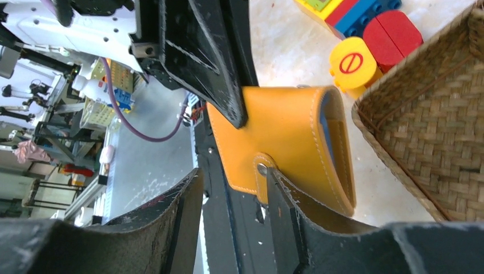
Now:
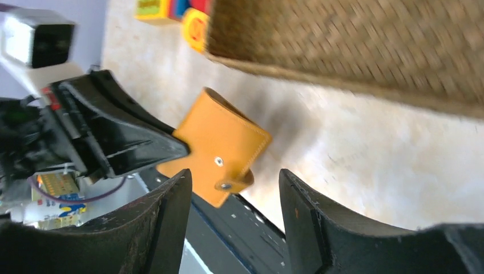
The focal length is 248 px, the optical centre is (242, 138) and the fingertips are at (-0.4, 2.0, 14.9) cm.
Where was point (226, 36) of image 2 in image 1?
[380, 99]
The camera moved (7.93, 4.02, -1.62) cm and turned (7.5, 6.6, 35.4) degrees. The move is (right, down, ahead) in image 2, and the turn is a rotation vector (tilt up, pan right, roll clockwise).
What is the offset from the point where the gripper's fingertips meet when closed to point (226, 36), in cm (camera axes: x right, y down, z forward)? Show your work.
In image 1: (380, 99)
Lens distortion: small
Corrected for the turn = (380, 99) rotated by (-7.5, -6.6, -35.4) degrees = (309, 72)
Shift in x = 309 - 226 = 83 px
Pixels from centre = 309 - 242 = 67 px
Depth = (focal length × move right - pixels from centre × move ahead) / shift = (248 × 7.93 - 67 × (-1.62)) / 83 = (1966.64 - (-108.54)) / 83 = 2075.18 / 83 = 25.0 cm
Right of the camera = (x - centre x) × depth / focal length = (226 - 242) × 25.0 / 248 = -1.6 cm
Down from the camera = (y - centre y) × depth / focal length = (36 - 138) × 25.0 / 248 = -10.3 cm
Offset = (right, down, depth) - fingertips = (-1.6, -10.3, 25.0) - (-0.4, 2.0, 14.9) = (-1.2, -12.3, 10.1) cm
Would closing now pinch that exact spot? no
